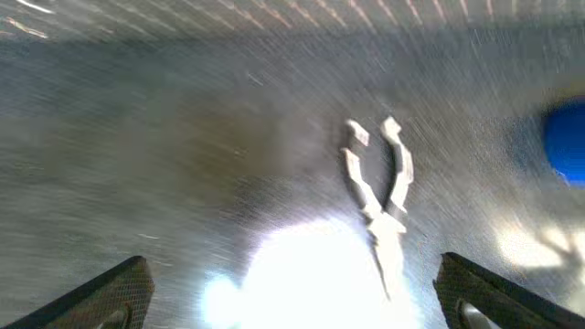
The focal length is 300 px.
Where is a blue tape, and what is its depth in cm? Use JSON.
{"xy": [566, 142], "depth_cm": 27.6}
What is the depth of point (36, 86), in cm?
24.2
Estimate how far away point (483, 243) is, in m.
0.280
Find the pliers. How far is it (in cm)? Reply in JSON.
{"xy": [388, 234], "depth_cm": 26.9}
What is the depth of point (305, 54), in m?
0.270
